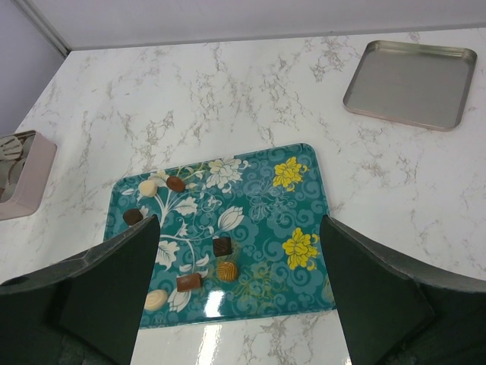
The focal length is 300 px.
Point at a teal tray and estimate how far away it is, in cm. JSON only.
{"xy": [262, 198], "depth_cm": 48.5}
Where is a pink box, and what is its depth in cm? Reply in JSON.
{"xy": [24, 201], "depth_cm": 57.4}
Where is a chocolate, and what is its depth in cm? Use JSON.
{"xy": [191, 281], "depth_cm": 43.0}
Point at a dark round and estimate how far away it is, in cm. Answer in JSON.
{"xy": [176, 184], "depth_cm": 51.9}
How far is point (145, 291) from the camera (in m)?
0.129
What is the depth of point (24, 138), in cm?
66.1
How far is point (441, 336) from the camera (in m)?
0.060
